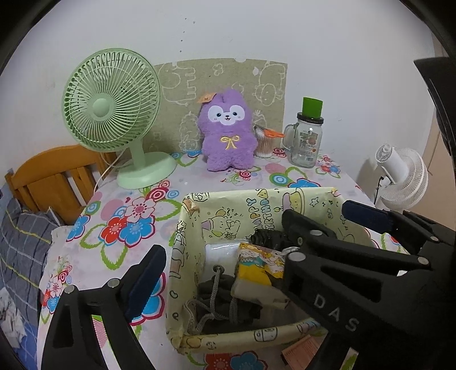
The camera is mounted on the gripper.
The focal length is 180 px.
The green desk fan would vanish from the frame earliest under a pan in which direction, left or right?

right

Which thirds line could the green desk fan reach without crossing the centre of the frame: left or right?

left

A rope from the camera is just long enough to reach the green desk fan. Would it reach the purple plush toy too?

no

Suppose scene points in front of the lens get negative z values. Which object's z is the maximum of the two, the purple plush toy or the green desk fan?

the green desk fan

